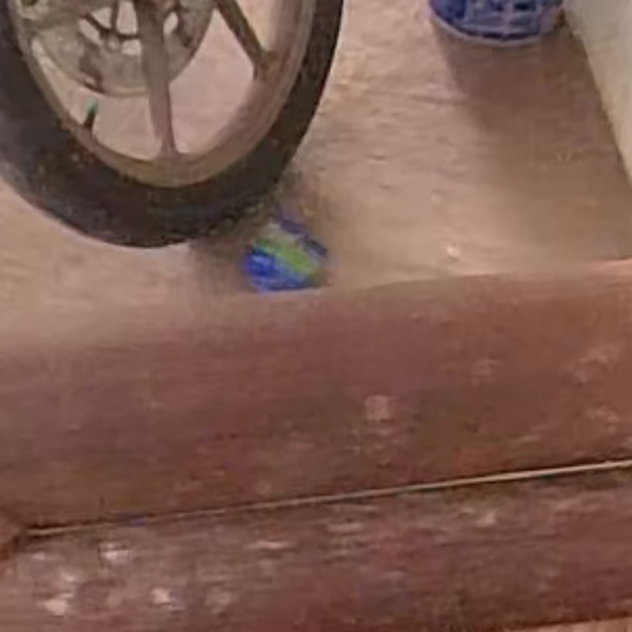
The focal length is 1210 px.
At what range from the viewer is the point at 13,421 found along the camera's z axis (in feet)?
1.27

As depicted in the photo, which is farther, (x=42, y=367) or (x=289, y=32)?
(x=289, y=32)

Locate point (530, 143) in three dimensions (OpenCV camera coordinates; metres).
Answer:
(0.253, -0.202, 1.435)

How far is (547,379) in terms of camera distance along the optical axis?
16.09 inches

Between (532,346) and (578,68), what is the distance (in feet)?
3.81

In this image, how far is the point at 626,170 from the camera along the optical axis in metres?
1.33

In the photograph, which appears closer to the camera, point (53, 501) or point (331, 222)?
point (53, 501)

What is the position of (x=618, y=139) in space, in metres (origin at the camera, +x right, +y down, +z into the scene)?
(0.339, -0.197, 1.361)

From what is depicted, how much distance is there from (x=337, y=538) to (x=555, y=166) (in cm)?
107.3

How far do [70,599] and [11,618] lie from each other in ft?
0.06

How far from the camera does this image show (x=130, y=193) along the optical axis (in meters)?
1.18

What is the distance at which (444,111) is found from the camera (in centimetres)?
146.0

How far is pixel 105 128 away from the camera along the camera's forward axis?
1186mm

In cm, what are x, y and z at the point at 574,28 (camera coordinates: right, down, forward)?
(31.1, -34.4, 147.2)

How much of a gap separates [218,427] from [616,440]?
0.453 ft

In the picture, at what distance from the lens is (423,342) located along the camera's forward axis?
40.6 cm

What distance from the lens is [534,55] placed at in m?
1.51

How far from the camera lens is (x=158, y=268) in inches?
47.90

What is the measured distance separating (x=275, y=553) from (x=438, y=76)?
1.17 m

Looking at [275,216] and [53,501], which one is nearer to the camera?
[53,501]

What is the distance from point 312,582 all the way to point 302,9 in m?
0.99
